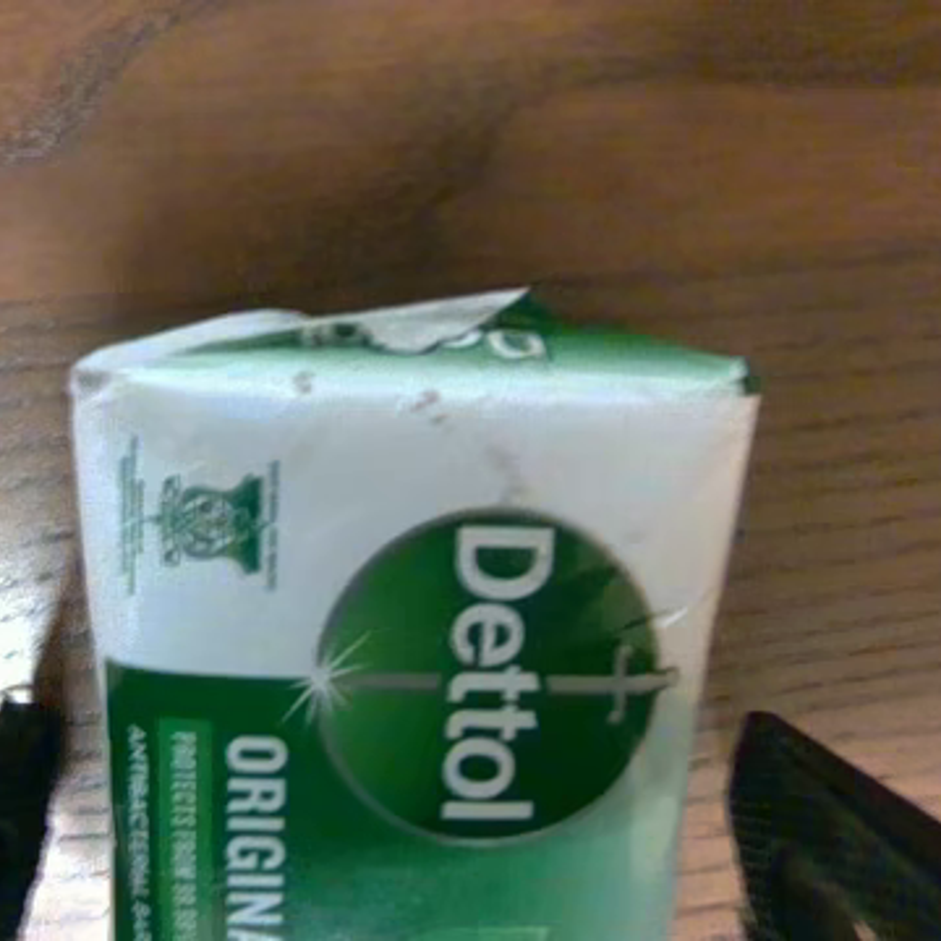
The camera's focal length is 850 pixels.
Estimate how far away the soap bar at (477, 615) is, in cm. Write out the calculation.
True span ≈ 5.1 cm
Edges: (87, 615), (714, 615)
Apparent span = 714 - 87 = 627 px
Distance from the camera = focal length * true span / apparent span = 850 * 5.1 / 627 = 6.9 cm
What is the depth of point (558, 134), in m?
0.086
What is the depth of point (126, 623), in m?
0.066
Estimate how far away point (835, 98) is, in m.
0.087
